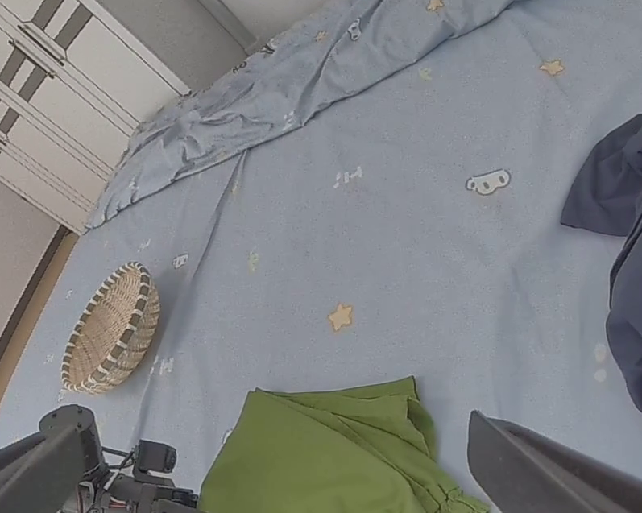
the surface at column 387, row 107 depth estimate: 0.688 m
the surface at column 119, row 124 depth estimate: 1.658 m
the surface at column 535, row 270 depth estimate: 0.391 m
